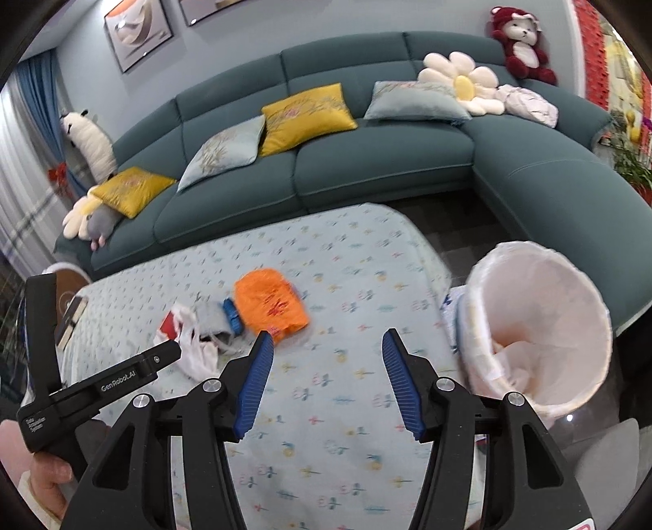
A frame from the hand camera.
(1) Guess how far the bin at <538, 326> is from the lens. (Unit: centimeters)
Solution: 34.3 cm
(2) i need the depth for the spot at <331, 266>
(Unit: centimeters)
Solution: 40.7 cm
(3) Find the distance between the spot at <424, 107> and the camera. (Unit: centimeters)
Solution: 77.2 cm
